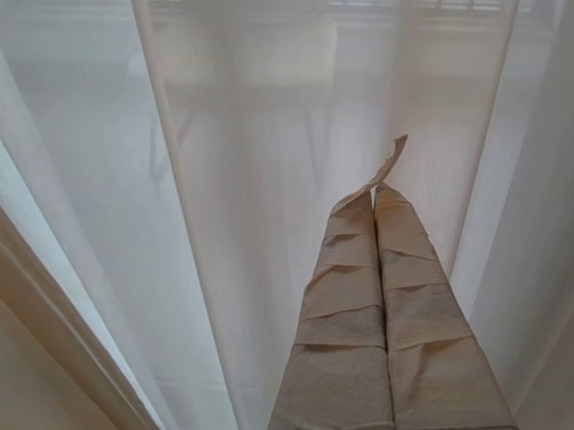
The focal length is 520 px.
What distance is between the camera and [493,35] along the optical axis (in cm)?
51.2

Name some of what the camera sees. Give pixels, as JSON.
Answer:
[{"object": "sheer curtain", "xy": [262, 178]}]

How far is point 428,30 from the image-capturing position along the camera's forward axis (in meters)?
0.520

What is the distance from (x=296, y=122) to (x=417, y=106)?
0.140 m

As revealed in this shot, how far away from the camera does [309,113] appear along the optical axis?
610 mm

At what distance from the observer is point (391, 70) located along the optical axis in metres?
0.558

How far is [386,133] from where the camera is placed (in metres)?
0.611

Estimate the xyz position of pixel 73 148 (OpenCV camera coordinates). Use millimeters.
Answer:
(-259, -79, 667)

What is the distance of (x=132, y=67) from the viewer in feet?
1.914

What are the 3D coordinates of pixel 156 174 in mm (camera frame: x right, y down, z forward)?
(-163, -49, 685)

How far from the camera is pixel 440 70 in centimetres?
54.8

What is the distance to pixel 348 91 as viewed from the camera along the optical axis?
1.915 feet
